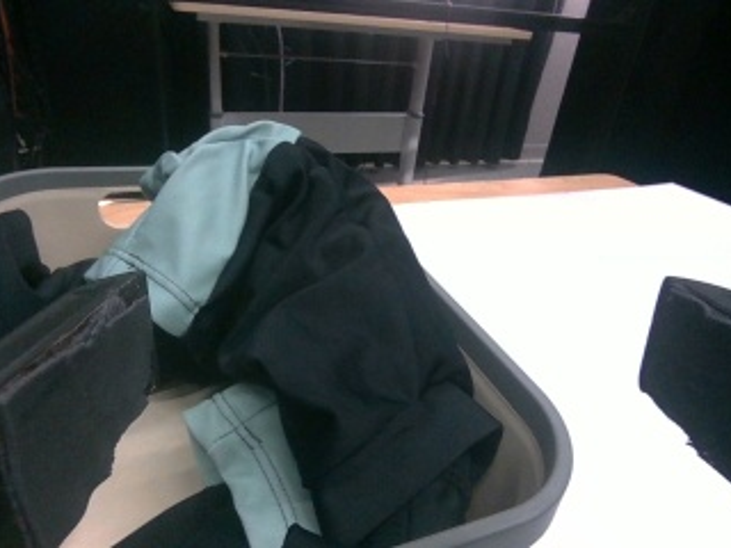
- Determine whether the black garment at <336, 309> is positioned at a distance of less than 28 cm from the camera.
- yes
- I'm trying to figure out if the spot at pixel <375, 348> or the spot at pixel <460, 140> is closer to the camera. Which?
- the spot at pixel <375, 348>
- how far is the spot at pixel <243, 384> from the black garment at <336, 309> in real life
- about 4.5 cm
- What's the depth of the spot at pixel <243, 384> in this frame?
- about 17.1 cm
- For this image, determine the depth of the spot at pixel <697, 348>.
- about 7.9 cm
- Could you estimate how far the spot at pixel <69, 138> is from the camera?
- about 166.0 cm
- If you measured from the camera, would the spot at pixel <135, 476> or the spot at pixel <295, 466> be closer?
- the spot at pixel <295, 466>
